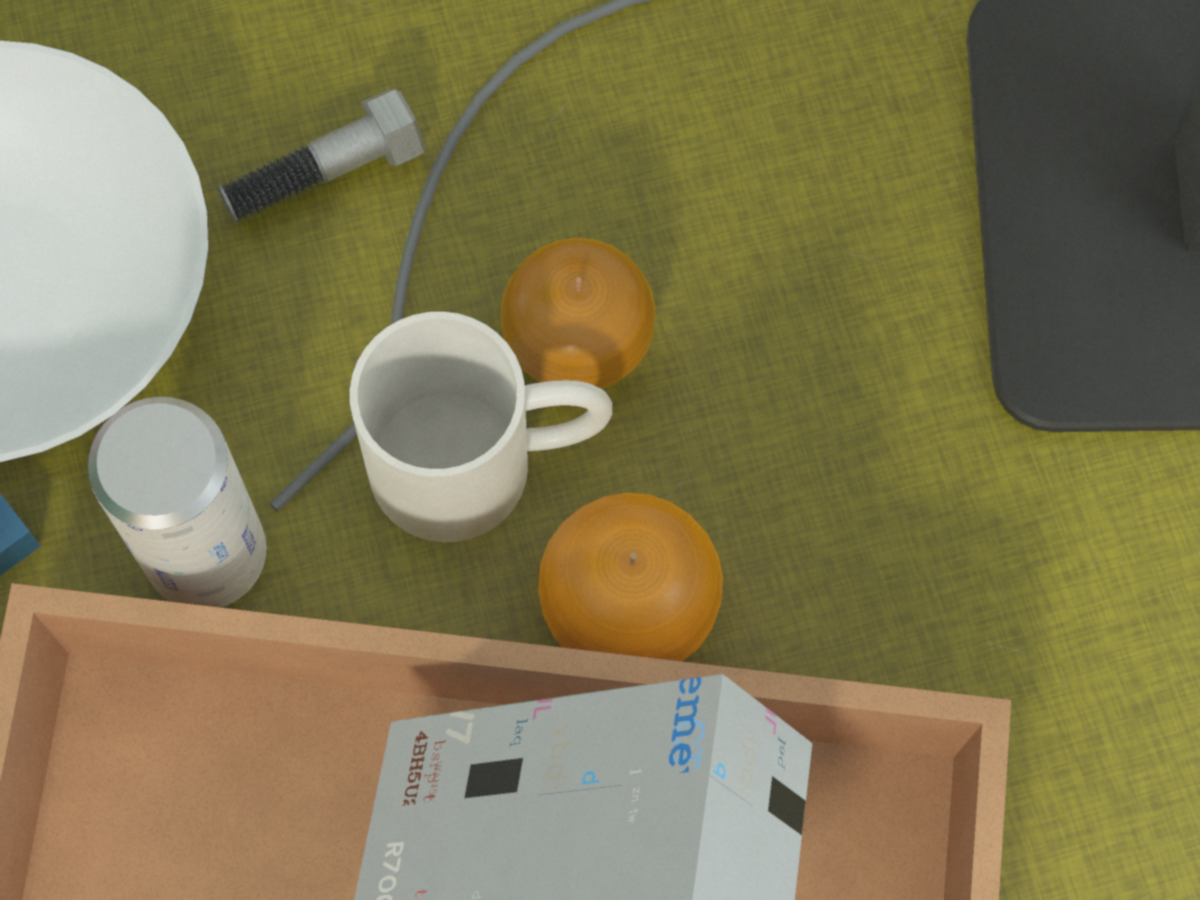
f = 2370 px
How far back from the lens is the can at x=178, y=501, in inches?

By my estimate, the can at x=178, y=501 is 35.3 inches from the camera.

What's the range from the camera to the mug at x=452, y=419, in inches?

Measured from the camera, the mug at x=452, y=419 is 41.1 inches away.

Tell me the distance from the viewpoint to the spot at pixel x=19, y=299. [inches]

Along the camera's viewing axis, the spot at pixel x=19, y=299 is 41.7 inches out.

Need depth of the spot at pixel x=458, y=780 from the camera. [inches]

The spot at pixel x=458, y=780 is at a depth of 35.1 inches.

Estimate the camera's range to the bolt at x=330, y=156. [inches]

The depth of the bolt at x=330, y=156 is 41.8 inches.

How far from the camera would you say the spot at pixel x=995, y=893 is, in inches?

The z-distance from the camera to the spot at pixel x=995, y=893 is 36.0 inches.

